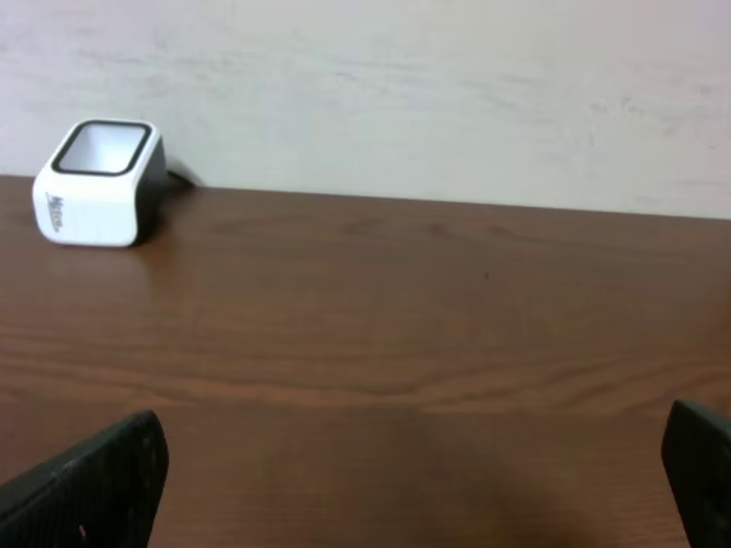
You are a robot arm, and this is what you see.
### Estimate the distance from the camera to the spot at [73, 277]. Give it in inches. Reply in plain English.
The distance from the camera to the spot at [73, 277] is 17.1 inches.

### Could you check if the spot at [285, 81] is closer to the camera than 13 inches? Write 1 for yes and 0 for no.
0

### Need depth of the spot at [203, 226] from the camera. Give it in inches. Reply in plain English.
Measured from the camera, the spot at [203, 226] is 20.9 inches away.

### At what distance from the camera does the spot at [23, 448] appear? Give it in inches. Reply in plain English.
The z-distance from the camera to the spot at [23, 448] is 11.4 inches.

